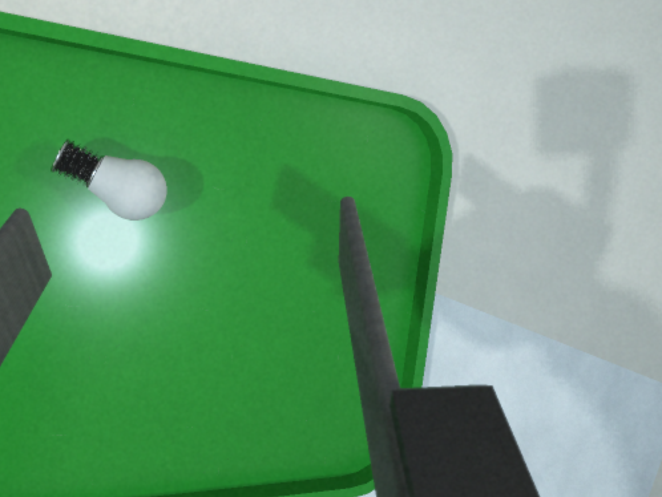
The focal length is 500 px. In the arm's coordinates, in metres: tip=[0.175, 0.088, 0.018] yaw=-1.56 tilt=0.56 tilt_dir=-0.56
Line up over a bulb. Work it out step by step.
Bulb: pixel (114, 181)
Going straight down, the gripper lands at: (161, 204)
Gap right in the image ≈ -0.016 m
Gap up in the image ≈ 0.010 m
Image right, in the arm's axes = (cos(yaw), sin(yaw)) = (cos(-1.56), sin(-1.56)) = (0.011, -1.000)
Image up, in the arm's axes = (-sin(yaw), cos(yaw)) = (1.000, 0.011)
Move = gap right · image right + gap up · image up = -0.016 · (0.011, -1.000) + 0.010 · (1.000, 0.011) = (0.010, 0.016) m
Goal = tip + move = (0.175, 0.088) + (0.010, 0.016) = (0.185, 0.104) m
Distance to move = √(0.010² + 0.016²) = 0.019 m
Lined up before moving (within 0.02 m)? 0.019 < 0.02, so yes
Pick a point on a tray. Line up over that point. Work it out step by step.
Tray: pixel (132, 316)
Going straight down, the gripper lands at: (161, 204)
Gap right in the image ≈ -0.013 m
Gap up in the image ≈ -0.047 m
Image right, in the arm's axes = (cos(yaw), sin(yaw)) = (cos(-1.56), sin(-1.56)) = (0.011, -1.000)
Image up, in the arm's axes = (-sin(yaw), cos(yaw)) = (1.000, 0.011)
Move = gap right · image right + gap up · image up = -0.013 · (0.011, -1.000) + (-0.047) · (1.000, 0.011) = (-0.047, 0.012) m
Goal = tip + move = (0.175, 0.088) + (-0.047, 0.012) = (0.128, 0.100) m
Distance to move = √((-0.047)² + 0.012²) = 0.049 m
Lined up before moving (within 0.02 m)? 0.049 ≥ 0.02, so no
